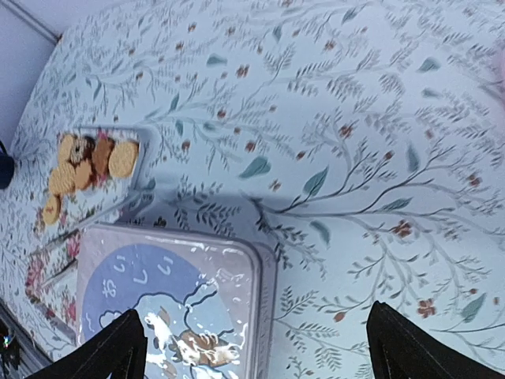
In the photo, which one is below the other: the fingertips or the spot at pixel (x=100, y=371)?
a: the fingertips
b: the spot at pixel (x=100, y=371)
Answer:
b
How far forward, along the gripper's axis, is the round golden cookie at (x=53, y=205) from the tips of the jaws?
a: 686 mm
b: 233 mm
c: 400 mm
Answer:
b
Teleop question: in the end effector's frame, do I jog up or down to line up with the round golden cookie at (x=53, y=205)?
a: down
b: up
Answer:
a
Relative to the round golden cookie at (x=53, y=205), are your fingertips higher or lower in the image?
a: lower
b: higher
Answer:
a
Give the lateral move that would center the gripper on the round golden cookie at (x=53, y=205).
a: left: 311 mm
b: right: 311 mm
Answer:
a
